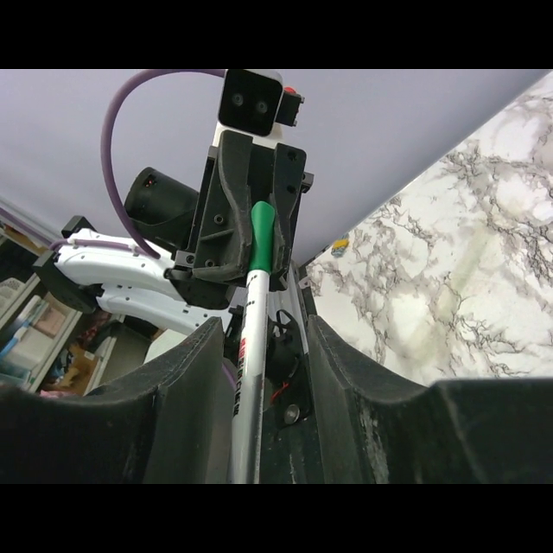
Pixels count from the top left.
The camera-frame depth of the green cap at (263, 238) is 16 cm.
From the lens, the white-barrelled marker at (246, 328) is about 15 cm away.
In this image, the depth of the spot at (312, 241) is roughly 77 cm.
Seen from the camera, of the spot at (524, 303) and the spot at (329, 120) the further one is the spot at (329, 120).
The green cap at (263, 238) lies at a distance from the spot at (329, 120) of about 55 cm.
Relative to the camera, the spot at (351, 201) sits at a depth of 72 cm.
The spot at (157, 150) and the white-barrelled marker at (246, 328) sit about 59 cm from each other.
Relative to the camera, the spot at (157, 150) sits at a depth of 63 cm.
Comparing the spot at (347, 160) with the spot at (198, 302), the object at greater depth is the spot at (347, 160).
